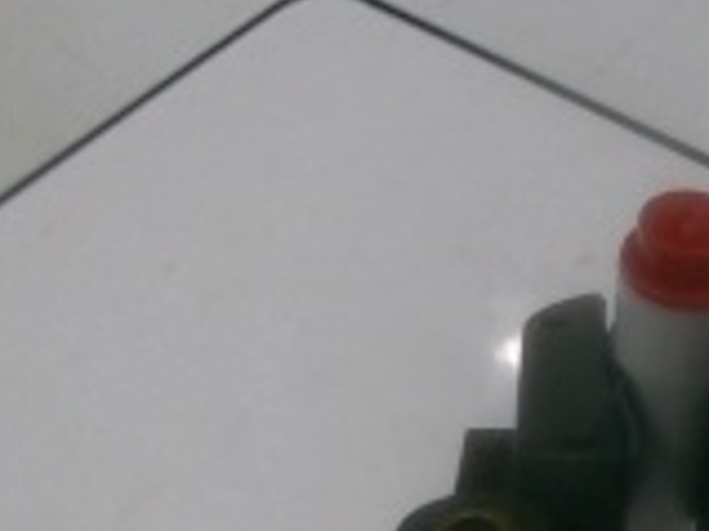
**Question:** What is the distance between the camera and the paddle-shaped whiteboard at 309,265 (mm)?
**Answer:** Depth: 245 mm.

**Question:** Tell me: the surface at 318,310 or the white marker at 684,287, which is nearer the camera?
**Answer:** Looks like the white marker at 684,287.

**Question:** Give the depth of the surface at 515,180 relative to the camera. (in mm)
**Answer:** Estimated at 244 mm.

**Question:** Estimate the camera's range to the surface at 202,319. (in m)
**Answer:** Somewhere near 0.244 m.

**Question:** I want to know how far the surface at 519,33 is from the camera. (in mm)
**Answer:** I'd say 286 mm.

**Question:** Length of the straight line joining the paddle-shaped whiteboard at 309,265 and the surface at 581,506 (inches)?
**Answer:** It comes to 6.9 in.

